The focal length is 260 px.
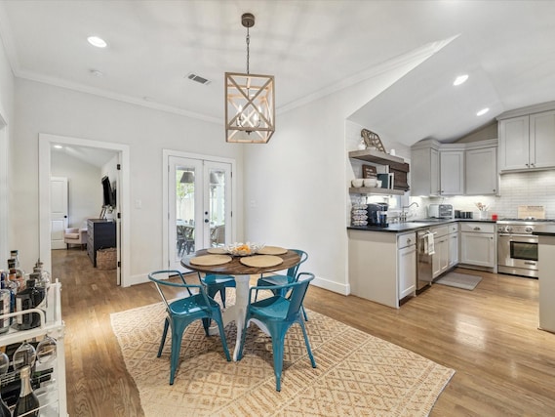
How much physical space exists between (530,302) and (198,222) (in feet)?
15.9

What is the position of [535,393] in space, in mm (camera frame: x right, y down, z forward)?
(1695, 1214, 1781)

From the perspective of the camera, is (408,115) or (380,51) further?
(408,115)

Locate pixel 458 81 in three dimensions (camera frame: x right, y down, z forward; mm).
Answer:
(2428, -1707, 3591)

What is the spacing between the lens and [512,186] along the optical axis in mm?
5061

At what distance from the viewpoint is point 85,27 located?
2.32 m

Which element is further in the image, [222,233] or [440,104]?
[222,233]

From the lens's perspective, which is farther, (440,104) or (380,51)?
(440,104)

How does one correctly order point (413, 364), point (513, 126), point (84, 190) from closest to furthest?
point (413, 364), point (513, 126), point (84, 190)

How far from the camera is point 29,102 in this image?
10.1 ft

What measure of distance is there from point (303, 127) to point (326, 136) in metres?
0.49

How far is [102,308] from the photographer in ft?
9.90

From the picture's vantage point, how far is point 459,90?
383 cm

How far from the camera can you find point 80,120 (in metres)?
3.42

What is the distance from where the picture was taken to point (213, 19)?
225cm

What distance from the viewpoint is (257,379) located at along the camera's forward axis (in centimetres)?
183

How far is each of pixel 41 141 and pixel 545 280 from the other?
5833 mm

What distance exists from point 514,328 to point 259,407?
2694 millimetres

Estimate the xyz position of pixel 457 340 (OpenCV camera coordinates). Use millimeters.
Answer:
(1635, 1199, 2430)

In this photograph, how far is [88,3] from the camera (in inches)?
80.1

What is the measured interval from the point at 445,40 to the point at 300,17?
159cm

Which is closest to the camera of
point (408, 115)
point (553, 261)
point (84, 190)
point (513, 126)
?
point (553, 261)

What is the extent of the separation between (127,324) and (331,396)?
6.95ft
